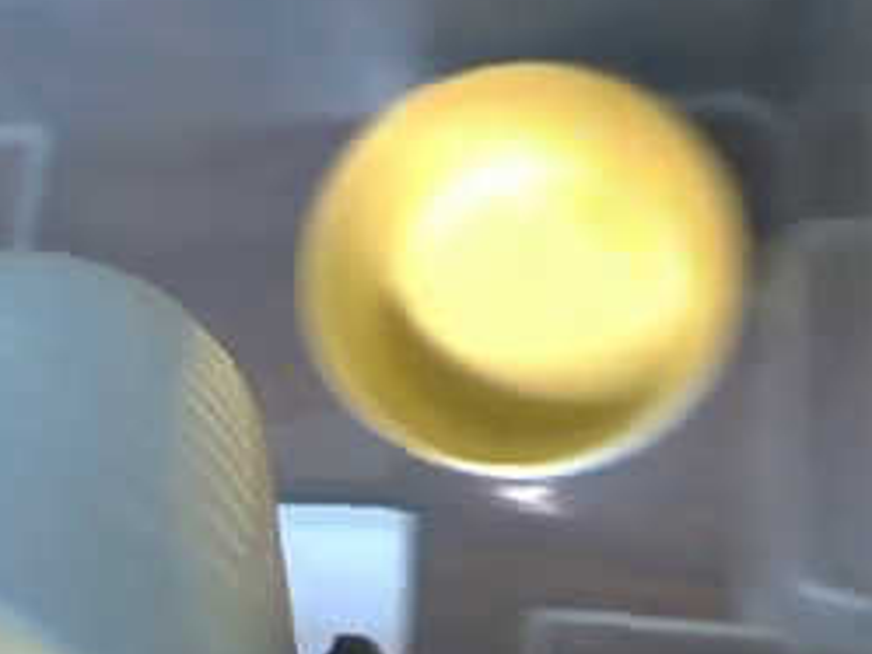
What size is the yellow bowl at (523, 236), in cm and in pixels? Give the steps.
Physical size ≈ 12.2 cm
Edges: (299, 269), (744, 269)
Size in the image = 744 - 299 = 445 px
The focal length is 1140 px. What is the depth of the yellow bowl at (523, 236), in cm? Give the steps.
Depth = focal length × physical size / size in the image = 1140 × 12.2 / 445 = 31.3 cm
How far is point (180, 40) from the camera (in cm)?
37.5
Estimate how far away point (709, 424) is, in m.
0.354
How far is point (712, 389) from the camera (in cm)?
35.7
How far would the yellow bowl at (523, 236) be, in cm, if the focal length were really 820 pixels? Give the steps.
Depth = focal length × physical size / size in the image = 820 × 12.2 / 445 = 22.5 cm
